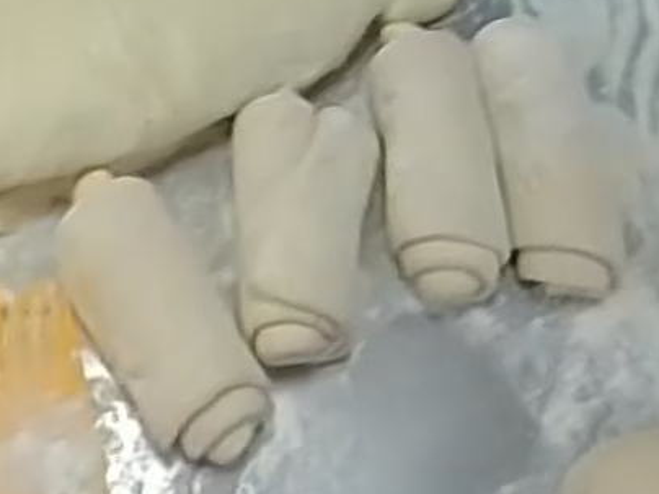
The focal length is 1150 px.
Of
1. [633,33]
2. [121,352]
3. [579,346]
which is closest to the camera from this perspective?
[121,352]

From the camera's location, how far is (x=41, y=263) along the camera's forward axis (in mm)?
590

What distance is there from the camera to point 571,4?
2.368 feet

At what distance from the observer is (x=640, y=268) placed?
25.18 inches

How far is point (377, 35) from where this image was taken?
0.679 meters

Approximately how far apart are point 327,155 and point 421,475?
172 mm

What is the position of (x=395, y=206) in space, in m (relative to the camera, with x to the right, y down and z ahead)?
(0.036, -0.022, 0.628)

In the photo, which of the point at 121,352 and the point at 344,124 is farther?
the point at 344,124

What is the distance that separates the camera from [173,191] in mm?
638

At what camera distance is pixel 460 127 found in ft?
2.103

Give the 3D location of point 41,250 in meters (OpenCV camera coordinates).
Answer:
(-0.150, 0.002, 0.594)

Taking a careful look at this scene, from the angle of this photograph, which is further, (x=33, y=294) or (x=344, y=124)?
(x=344, y=124)

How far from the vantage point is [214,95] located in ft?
2.011

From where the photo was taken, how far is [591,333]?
616 mm

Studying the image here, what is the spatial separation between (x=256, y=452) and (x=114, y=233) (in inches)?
5.04

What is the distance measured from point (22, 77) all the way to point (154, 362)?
165 millimetres

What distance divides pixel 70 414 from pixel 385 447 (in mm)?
155

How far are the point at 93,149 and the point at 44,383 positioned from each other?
0.402 ft

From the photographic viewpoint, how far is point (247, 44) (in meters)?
0.617

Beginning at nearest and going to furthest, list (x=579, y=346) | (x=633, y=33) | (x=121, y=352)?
1. (x=121, y=352)
2. (x=579, y=346)
3. (x=633, y=33)

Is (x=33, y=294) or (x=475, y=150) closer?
(x=33, y=294)

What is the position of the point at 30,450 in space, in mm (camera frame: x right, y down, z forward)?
(-143, 97, 548)

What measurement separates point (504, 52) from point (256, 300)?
0.708 ft
